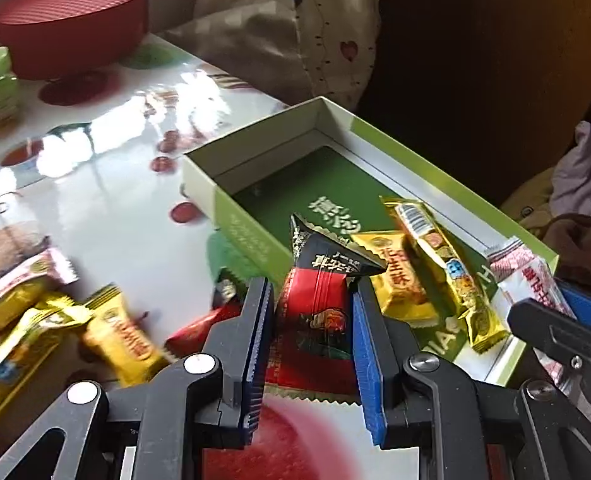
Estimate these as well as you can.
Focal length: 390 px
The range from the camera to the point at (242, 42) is 62 centimetres.
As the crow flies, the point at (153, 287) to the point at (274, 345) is 13 centimetres.
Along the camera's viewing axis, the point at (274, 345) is 12 centimetres out.
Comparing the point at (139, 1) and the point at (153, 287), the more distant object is the point at (139, 1).
